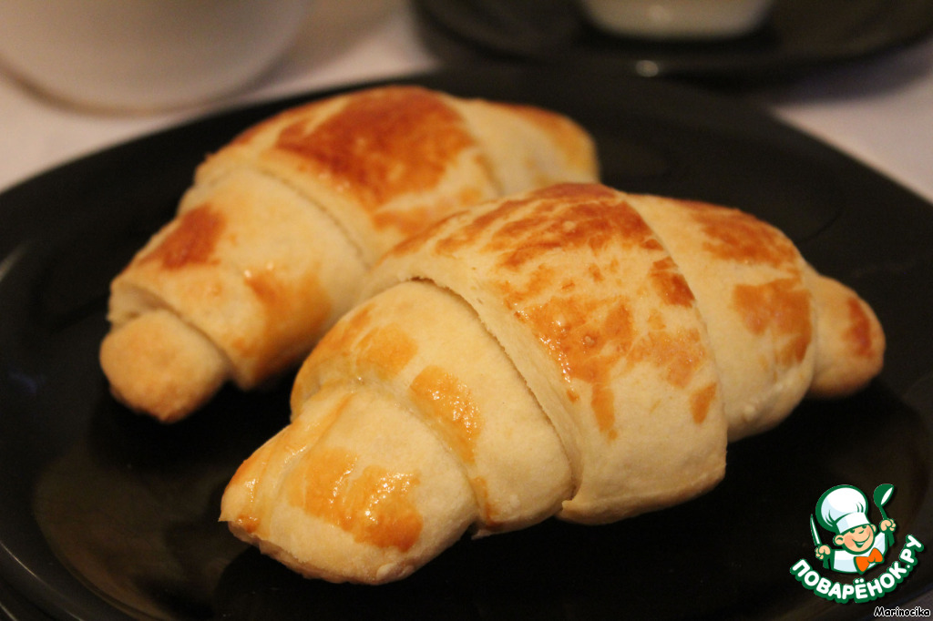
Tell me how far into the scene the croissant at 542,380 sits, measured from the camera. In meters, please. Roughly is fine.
About 0.21 m from the camera.
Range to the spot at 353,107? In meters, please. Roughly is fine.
The depth is 0.28 m.
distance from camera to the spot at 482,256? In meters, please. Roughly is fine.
The camera is 0.22 m from the spot at 482,256.
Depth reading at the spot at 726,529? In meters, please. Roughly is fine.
About 0.23 m from the camera.
